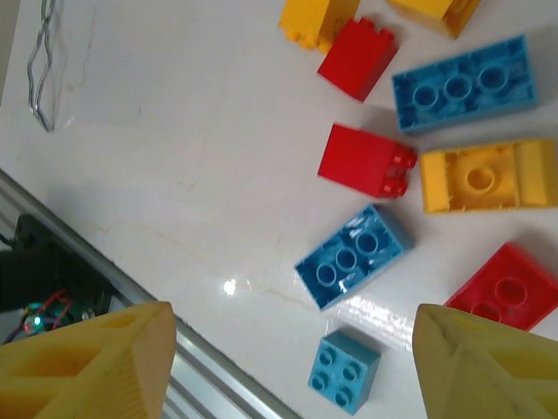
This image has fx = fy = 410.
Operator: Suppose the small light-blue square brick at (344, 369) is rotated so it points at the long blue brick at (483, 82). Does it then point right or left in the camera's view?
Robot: right
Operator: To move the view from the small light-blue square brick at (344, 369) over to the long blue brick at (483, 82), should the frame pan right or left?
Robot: right
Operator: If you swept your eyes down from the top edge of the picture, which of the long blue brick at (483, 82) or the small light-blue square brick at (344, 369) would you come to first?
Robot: the long blue brick
